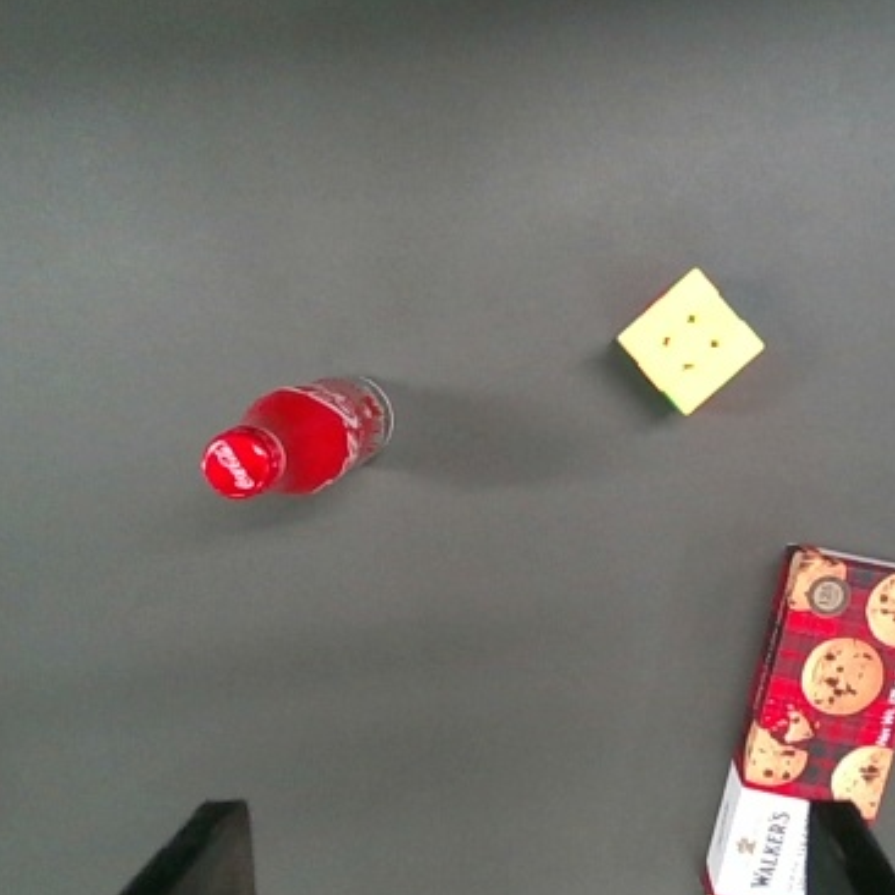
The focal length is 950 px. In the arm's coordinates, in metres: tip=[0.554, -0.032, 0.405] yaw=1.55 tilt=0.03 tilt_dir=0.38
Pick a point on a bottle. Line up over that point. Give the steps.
Bottle: at (309, 434)
Where the gripper would land: (556, 473)
Offset right in the image ≈ -0.109 m
Offset up in the image ≈ 0.039 m
Image right, in the arm's axes = (cos(yaw), sin(yaw)) = (cos(1.55), sin(1.55)) = (0.021, 1.000)
Image up, in the arm's axes = (-sin(yaw), cos(yaw)) = (-1.000, 0.021)
Move = offset right × image right + offset up × image up = -0.109 × (0.021, 1.000) + 0.039 × (-1.000, 0.021) = (-0.041, -0.108) m
New position = tip + move = (0.554, -0.032) + (-0.041, -0.108) = (0.513, -0.140) m
Length of the move = √((-0.041)² + (-0.108)²) = 0.116 m
Lined up before the move (within 0.02 m)? 0.116 ≥ 0.02, so no
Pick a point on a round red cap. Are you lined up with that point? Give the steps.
Round red cap: at (243, 458)
Where the gripper would land: (556, 473)
Offset right in the image ≈ -0.122 m
Offset up in the image ≈ 0.034 m
Image right, in the arm's axes = (cos(yaw), sin(yaw)) = (cos(1.55), sin(1.55)) = (0.021, 1.000)
Image up, in the arm's axes = (-sin(yaw), cos(yaw)) = (-1.000, 0.021)
Move = offset right × image right + offset up × image up = -0.122 × (0.021, 1.000) + 0.034 × (-1.000, 0.021) = (-0.037, -0.121) m
New position = tip + move = (0.554, -0.032) + (-0.037, -0.121) = (0.517, -0.153) m
Length of the move = √((-0.037)² + (-0.121)²) = 0.127 m
Lined up (within 0.02 m)? 0.127 ≥ 0.02, so no
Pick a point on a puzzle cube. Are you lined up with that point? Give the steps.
Puzzle cube: at (690, 341)
Where the gripper would land: (556, 473)
Offset right in the image ≈ 0.074 m
Offset up in the image ≈ 0.077 m
Image right, in the arm's axes = (cos(yaw), sin(yaw)) = (cos(1.55), sin(1.55)) = (0.021, 1.000)
Image up, in the arm's axes = (-sin(yaw), cos(yaw)) = (-1.000, 0.021)
Move = offset right × image right + offset up × image up = 0.074 × (0.021, 1.000) + 0.077 × (-1.000, 0.021) = (-0.075, 0.076) m
New position = tip + move = (0.554, -0.032) + (-0.075, 0.076) = (0.479, 0.044) m
Length of the move = √((-0.075)² + 0.076²) = 0.107 m
Lined up (within 0.02 m)? 0.107 ≥ 0.02, so no
